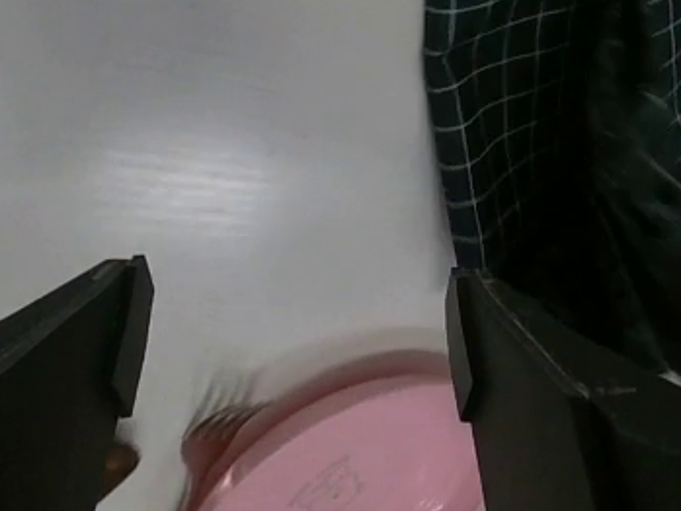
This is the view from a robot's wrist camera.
Quick one: how much further out is pixel (680,100) than pixel (110,207)?
by 3.7 inches
How far apart, point to point, are pixel (592,369) and pixel (110,207)?
About 8.3 inches, straight-line.
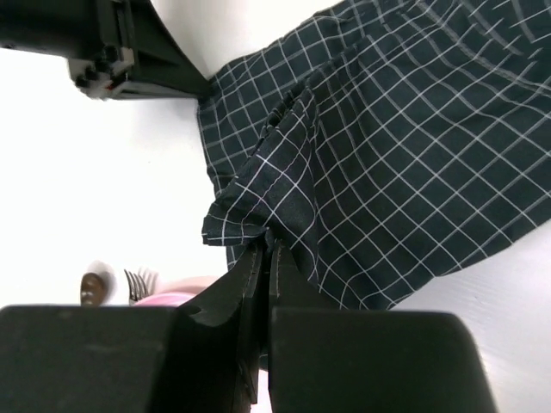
Quick one: how much further out is pixel (201,89) than pixel (401,42)?
by 1.9 inches
How far apart, point to point, are pixel (221,116) and pixel (482,320)?
About 10.8 inches, straight-line.
